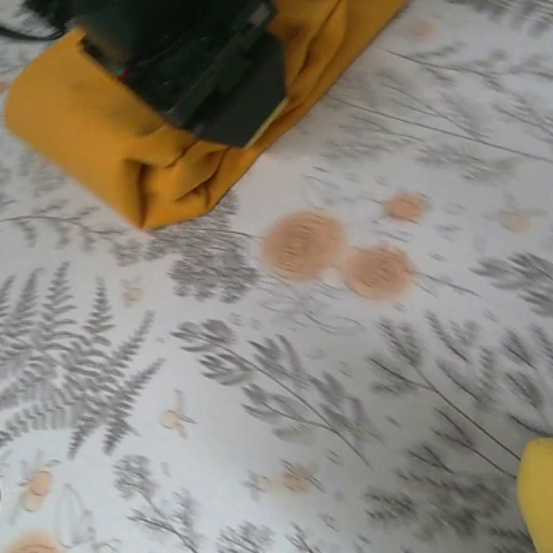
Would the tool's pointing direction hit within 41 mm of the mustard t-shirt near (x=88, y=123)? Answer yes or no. No.
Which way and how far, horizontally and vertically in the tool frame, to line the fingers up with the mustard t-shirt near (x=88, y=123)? Left: 87 mm; up: 24 mm.
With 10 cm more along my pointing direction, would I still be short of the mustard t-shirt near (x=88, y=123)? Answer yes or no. Yes.
